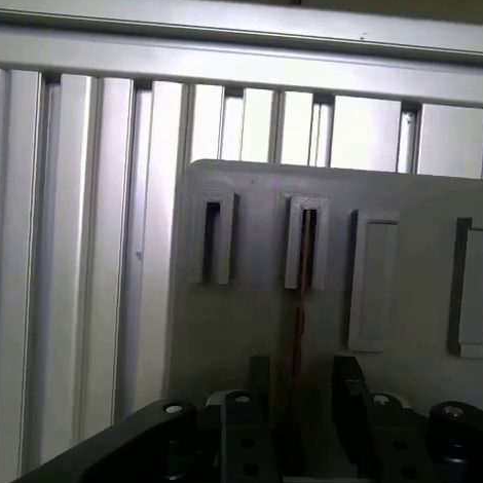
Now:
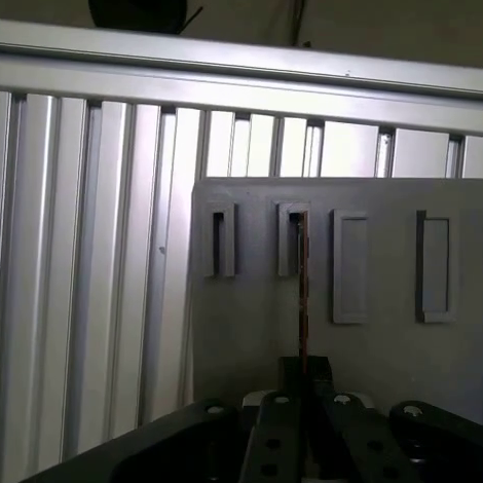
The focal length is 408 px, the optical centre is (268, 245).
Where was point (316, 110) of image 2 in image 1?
[325, 83]
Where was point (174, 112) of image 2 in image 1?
[150, 87]
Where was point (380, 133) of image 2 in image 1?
[403, 110]
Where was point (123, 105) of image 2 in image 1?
[88, 79]
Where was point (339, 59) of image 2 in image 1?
[353, 19]
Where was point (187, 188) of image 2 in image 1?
[168, 179]
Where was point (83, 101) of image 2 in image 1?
[38, 74]
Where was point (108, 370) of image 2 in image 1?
[73, 400]
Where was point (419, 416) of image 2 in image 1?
on the gripper
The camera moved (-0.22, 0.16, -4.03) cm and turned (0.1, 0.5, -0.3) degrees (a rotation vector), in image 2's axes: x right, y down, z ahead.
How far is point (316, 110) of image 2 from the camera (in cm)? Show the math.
In image 1: (325, 83)
Lens distortion: small
Corrected for the turn = (325, 83) rotated by (-0.1, -0.5, 0.3) degrees = (322, 84)
Parallax in y = 84 - 110 = -26 px
Pixels from centre = 84 - 245 = -161 px
Depth = (focal length · move down - pixels from centre · move ahead) / parallax = (408 · 0.16 - (-161) · (-4.03)) / (-26) = (65.28 - 648.83) / (-26) = -583.55 / (-26) = 22.4 cm
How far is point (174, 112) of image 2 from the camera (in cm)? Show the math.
In image 1: (150, 87)
Lens distortion: small
Corrected for the turn = (150, 87) rotated by (-0.1, -0.5, 0.3) degrees = (147, 87)
Parallax in x = 147 - 174 = -27 px
Pixels from centre = 147 - 268 = -121 px
Depth = (focal length · move right - pixels from centre · move ahead) / parallax = (408 · (-0.22) - (-121) · (-4.03)) / (-27) = (-89.76 - 487.63) / (-27) = -577.39 / (-27) = 21.4 cm
